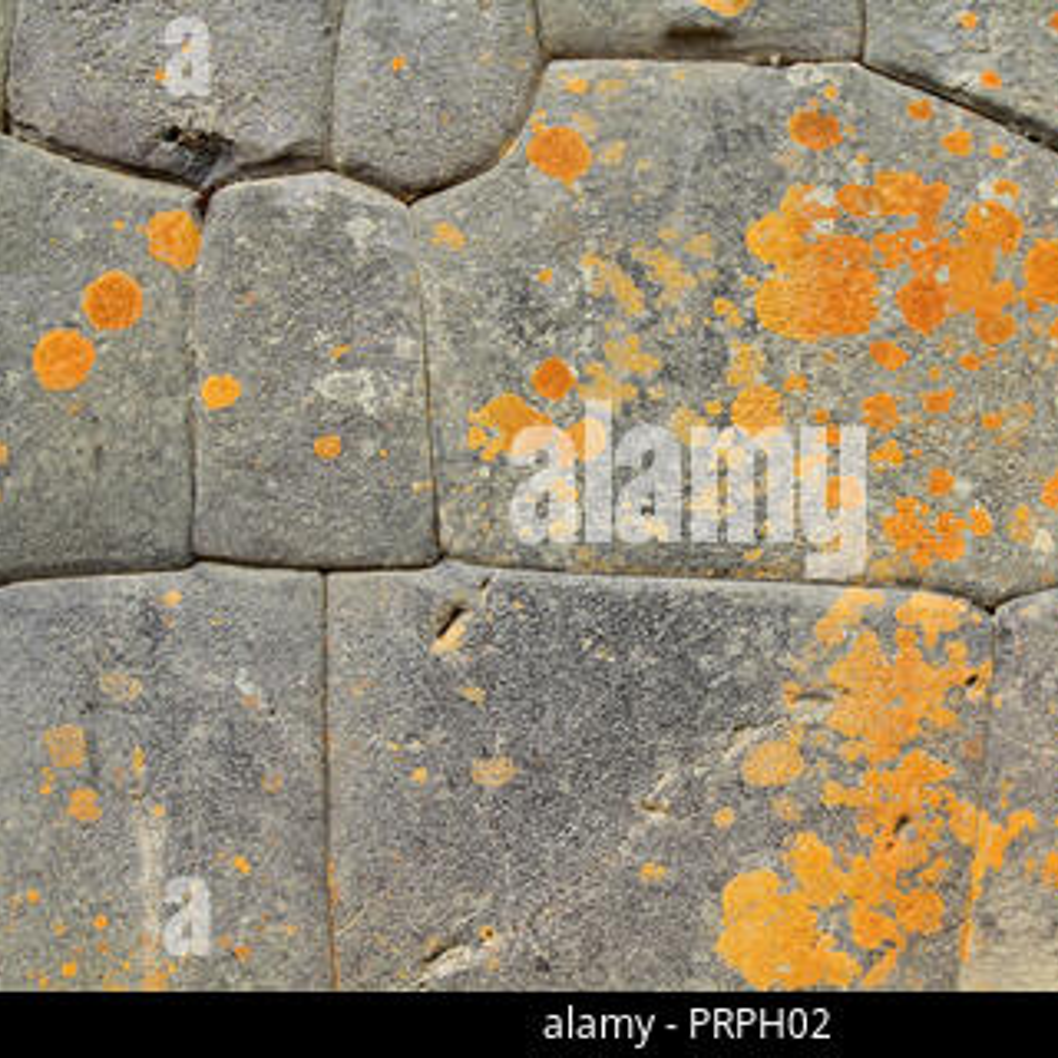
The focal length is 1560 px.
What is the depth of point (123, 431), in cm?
168.4
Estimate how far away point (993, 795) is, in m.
1.67
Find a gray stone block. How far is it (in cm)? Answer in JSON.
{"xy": [652, 785], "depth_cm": 166.9}
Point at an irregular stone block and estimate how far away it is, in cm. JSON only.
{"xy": [765, 322], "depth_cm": 166.5}
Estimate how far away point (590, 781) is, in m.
1.67
